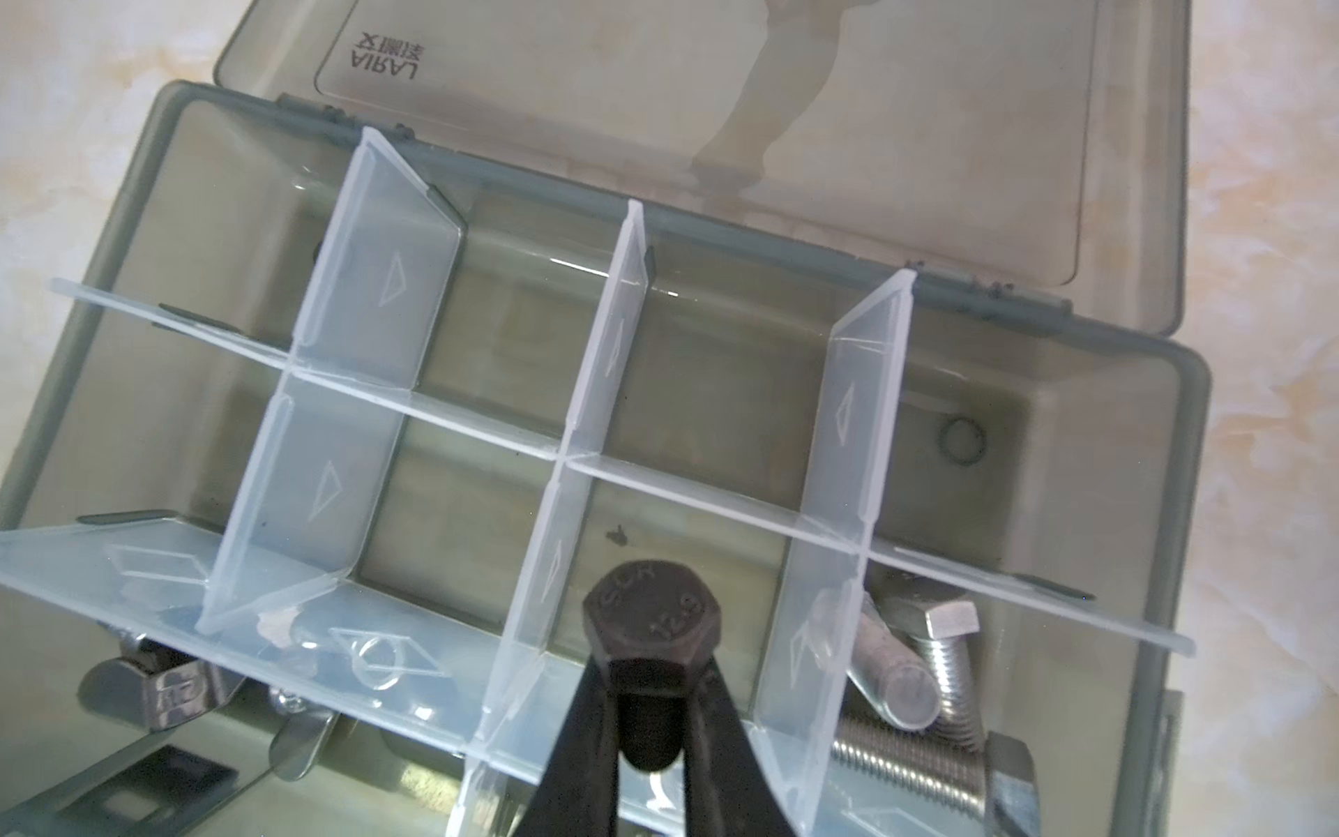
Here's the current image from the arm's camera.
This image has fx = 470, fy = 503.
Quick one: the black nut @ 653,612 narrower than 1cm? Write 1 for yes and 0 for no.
0

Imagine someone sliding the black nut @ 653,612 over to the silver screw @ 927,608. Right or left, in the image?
right

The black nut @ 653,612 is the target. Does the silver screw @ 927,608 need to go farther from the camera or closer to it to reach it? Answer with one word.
closer

